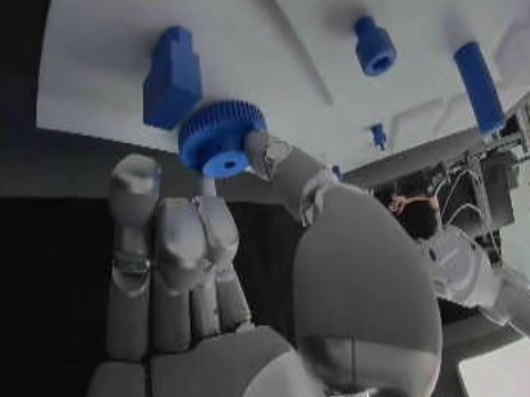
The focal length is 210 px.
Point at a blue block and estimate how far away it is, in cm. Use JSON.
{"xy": [172, 85], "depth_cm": 5.4}
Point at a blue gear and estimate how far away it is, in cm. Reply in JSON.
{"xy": [213, 139], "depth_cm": 11.7}
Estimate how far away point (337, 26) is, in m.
0.064
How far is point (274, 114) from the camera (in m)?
0.135
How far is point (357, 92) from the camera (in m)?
0.117
